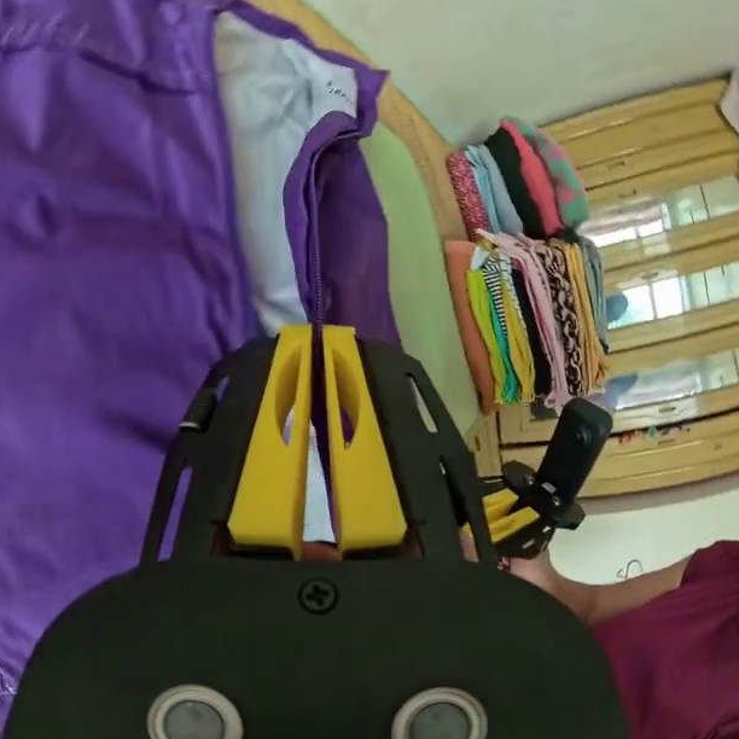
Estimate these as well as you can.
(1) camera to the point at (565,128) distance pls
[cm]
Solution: 139.9 cm
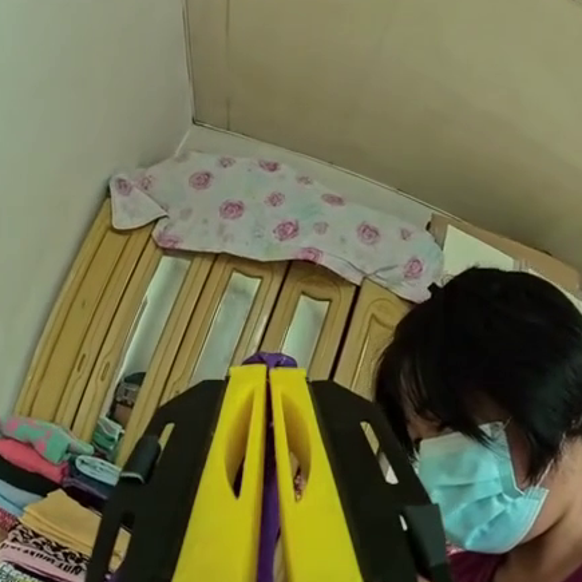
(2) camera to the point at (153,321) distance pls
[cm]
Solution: 230.5 cm
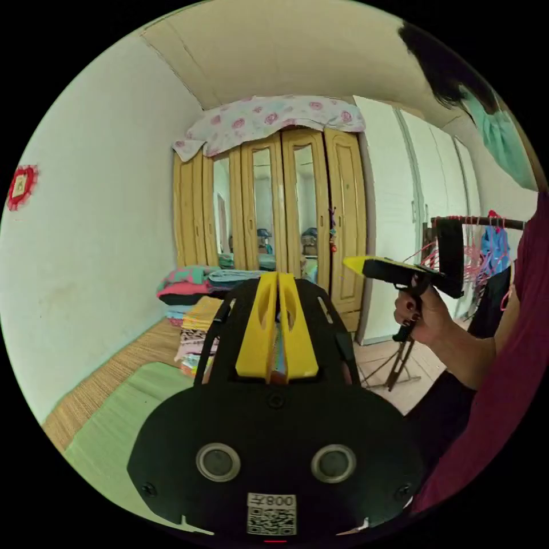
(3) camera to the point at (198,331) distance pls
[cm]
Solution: 82.9 cm
